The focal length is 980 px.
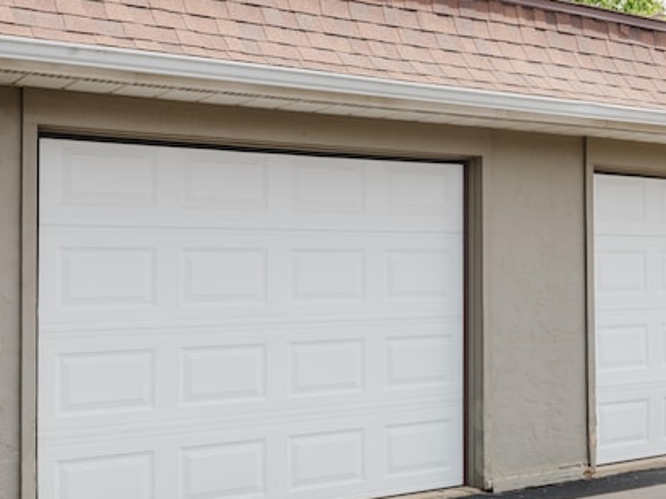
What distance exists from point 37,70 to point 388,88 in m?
1.93

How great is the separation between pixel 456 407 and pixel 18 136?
330cm

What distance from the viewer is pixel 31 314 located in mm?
5084

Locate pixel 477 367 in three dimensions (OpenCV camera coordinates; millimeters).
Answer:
(964, 786, 6491)

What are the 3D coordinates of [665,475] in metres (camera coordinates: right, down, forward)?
(2.42, 1.65, 7.05)

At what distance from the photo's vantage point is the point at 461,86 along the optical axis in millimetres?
6033

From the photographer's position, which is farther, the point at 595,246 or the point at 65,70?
the point at 595,246

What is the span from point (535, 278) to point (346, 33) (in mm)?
2145

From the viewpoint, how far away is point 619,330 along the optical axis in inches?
284

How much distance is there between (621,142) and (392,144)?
200 centimetres

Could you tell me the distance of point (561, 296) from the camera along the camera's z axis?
22.4ft

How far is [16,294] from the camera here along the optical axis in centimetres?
506

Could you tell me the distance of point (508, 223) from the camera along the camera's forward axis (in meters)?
6.60

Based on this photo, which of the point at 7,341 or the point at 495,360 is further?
the point at 495,360

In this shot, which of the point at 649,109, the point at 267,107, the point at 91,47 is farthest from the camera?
the point at 649,109

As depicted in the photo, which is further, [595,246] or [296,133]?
[595,246]

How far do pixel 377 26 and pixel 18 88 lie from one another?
89.1 inches

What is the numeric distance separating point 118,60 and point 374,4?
2031 millimetres

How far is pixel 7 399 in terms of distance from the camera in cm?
503

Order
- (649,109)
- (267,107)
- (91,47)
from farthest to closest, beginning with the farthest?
1. (649,109)
2. (267,107)
3. (91,47)

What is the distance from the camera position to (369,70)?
586 cm

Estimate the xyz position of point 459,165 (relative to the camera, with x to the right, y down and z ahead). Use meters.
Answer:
(0.86, -0.57, 6.57)

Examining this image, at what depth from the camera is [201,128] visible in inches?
217
